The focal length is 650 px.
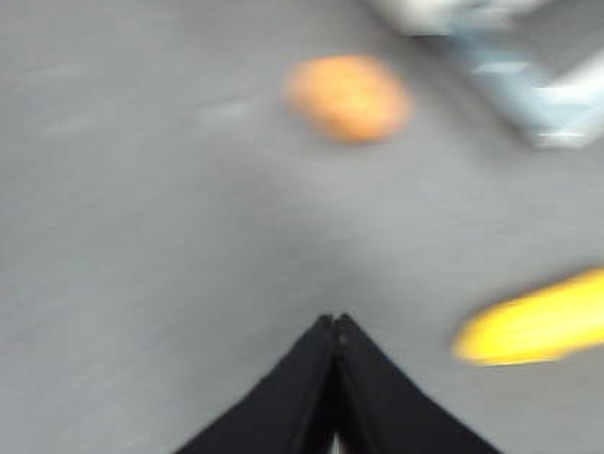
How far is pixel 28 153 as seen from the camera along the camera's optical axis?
0.63 metres

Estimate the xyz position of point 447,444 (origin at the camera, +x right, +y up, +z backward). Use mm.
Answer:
(18, -27, -81)

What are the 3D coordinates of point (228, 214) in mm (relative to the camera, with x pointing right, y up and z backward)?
(-63, 11, -562)

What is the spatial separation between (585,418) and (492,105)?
10.36 inches

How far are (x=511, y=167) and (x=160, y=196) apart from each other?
30.1 centimetres

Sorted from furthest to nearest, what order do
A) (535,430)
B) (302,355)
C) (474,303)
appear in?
(474,303), (535,430), (302,355)

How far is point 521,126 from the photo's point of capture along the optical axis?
54.3 centimetres

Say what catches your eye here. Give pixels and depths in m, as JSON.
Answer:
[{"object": "potato", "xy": [349, 97], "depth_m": 0.524}]

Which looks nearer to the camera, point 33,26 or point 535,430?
point 535,430

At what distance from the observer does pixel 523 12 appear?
23.21 inches

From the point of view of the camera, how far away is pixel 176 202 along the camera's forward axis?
576 millimetres

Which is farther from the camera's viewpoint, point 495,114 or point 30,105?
point 30,105

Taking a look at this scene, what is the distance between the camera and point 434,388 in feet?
1.53

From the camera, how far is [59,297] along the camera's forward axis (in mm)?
557

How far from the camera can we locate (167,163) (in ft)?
1.96

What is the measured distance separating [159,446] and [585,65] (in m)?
0.46

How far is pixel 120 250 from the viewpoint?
56.6 centimetres
